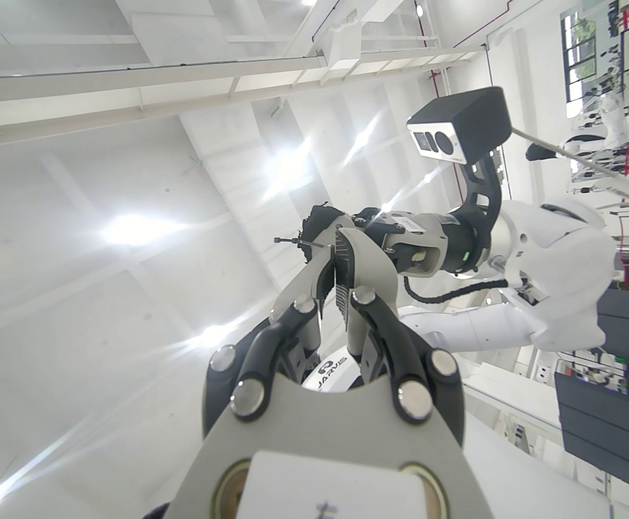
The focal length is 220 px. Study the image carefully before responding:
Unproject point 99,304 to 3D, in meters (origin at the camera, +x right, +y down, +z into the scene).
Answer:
(-2.100, 0.556, 1.961)

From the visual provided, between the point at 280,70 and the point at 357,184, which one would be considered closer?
the point at 280,70

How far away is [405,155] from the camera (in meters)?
4.367

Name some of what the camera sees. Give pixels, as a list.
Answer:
- zip tie (296, 241)

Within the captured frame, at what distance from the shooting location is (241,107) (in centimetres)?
245.0

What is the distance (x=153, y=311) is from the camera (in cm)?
217.5

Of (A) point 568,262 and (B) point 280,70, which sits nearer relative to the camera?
(A) point 568,262

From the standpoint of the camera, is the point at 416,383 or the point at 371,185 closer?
the point at 416,383

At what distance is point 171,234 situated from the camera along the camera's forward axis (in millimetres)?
2212

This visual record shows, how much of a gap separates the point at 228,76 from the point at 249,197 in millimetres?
1119

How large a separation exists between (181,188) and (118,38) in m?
1.367

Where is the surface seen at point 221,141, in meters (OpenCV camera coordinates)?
(-1.208, -1.093, 2.360)

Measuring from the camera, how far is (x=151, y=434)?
2.133 m

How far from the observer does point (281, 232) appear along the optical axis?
2.784 m

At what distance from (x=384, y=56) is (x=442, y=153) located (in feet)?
12.613

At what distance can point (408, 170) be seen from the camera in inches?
175.38

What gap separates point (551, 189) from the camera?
180.44 inches

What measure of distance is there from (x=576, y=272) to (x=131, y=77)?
2.488 m
